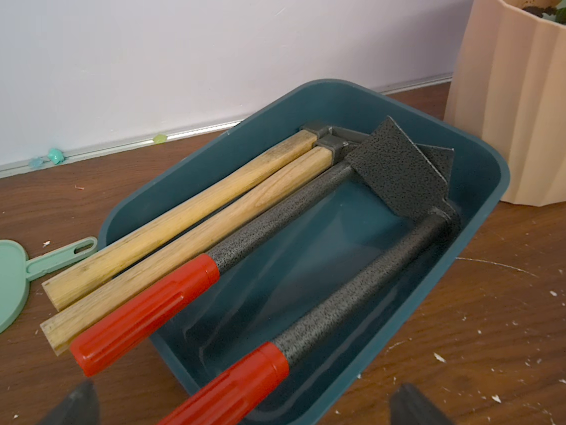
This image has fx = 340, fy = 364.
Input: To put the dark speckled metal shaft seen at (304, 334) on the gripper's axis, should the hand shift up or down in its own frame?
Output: down
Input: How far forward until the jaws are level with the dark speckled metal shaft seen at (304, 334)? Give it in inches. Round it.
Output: approx. 4 in
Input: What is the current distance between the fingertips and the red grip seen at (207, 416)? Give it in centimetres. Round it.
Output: approx. 11 cm
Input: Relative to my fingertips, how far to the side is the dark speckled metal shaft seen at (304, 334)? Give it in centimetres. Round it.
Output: right by 4 cm
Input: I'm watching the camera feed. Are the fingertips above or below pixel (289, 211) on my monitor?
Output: below
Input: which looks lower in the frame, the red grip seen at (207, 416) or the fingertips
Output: the red grip seen at (207, 416)
